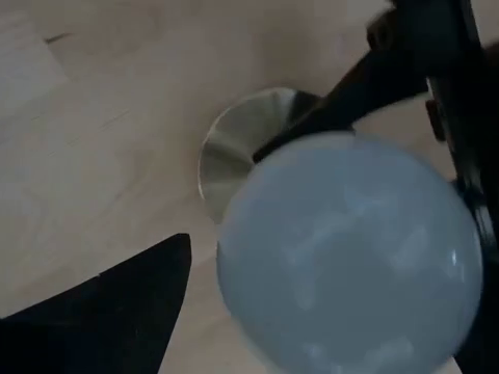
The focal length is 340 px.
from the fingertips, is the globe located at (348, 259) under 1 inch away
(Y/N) N.
